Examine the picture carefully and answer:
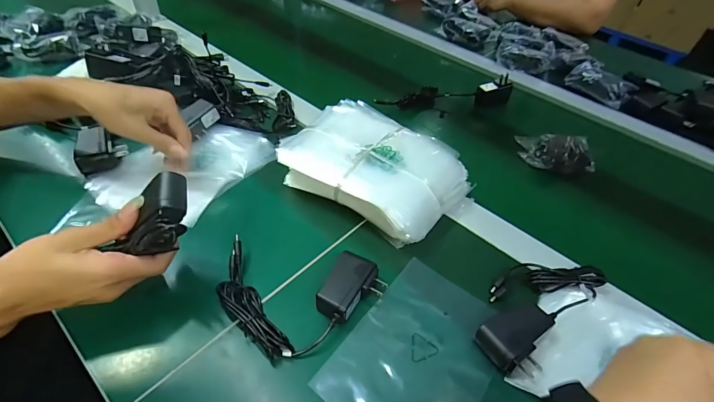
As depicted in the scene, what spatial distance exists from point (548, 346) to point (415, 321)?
0.434ft

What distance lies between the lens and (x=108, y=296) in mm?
336

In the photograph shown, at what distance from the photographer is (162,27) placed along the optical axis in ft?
2.48

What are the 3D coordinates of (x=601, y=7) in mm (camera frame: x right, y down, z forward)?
(682, -539, 1035)

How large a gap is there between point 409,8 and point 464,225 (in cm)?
89.3

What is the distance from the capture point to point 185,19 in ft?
3.58

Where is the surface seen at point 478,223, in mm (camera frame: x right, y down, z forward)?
(164, 30, 503)

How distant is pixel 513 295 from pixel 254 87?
1.777ft

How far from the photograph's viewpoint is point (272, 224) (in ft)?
1.62

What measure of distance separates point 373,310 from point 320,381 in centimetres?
8.9

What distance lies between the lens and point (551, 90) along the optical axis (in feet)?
2.78

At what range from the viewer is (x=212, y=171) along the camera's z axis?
0.53 meters

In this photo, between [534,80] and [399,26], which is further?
[399,26]

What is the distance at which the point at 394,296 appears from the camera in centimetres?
41.2

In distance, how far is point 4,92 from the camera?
1.461 feet

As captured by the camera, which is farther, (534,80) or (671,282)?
(534,80)

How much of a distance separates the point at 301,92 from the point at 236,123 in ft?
2.09

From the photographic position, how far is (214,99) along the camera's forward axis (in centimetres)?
60.9

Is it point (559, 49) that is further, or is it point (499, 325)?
point (559, 49)

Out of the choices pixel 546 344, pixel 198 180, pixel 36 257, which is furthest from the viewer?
pixel 198 180

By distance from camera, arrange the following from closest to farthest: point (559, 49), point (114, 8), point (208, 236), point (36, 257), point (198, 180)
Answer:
point (36, 257) < point (208, 236) < point (198, 180) < point (114, 8) < point (559, 49)

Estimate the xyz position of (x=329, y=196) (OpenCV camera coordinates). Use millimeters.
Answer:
(-35, -6, 475)

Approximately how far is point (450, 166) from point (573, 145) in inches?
11.07
